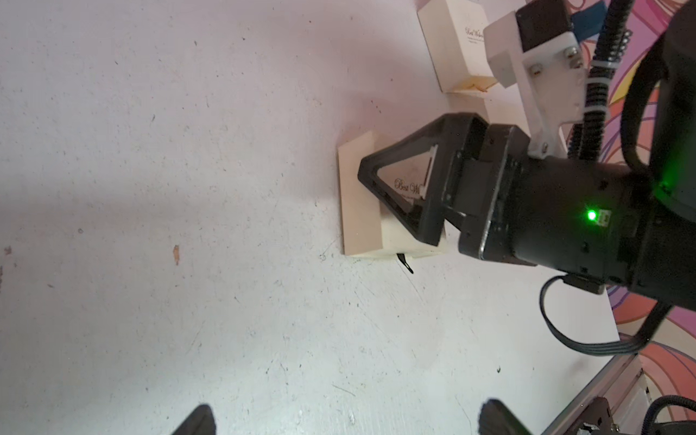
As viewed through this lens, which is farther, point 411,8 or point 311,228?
point 411,8

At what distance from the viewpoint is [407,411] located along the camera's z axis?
268 millimetres

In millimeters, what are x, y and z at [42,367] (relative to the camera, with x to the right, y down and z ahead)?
(-126, 58, 148)

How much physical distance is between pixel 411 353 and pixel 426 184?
140 mm

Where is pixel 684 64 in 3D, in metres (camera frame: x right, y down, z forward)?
(0.108, -0.046, 0.119)

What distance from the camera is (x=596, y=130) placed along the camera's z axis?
0.608ft

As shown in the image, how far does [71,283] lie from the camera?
0.160m

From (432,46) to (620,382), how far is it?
0.527m

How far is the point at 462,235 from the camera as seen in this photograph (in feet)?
0.641

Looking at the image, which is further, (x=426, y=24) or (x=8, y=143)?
(x=426, y=24)

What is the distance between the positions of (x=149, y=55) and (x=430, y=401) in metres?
0.294

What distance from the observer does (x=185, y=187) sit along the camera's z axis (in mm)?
201

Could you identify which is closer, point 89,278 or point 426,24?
point 89,278

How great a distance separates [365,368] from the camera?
0.253 m

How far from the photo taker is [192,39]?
22.4 centimetres

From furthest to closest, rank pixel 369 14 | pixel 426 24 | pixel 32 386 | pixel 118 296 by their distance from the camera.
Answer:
pixel 426 24 → pixel 369 14 → pixel 118 296 → pixel 32 386

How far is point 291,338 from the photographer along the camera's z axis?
22.2 centimetres

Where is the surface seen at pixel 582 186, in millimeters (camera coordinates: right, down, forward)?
(116, -15, 182)

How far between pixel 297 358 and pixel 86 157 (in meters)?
0.152

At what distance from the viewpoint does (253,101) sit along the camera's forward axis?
24.3 centimetres

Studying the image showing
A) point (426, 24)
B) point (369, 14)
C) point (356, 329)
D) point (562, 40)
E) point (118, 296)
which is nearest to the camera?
point (118, 296)

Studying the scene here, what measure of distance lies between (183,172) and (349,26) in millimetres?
207

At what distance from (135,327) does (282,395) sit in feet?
0.287
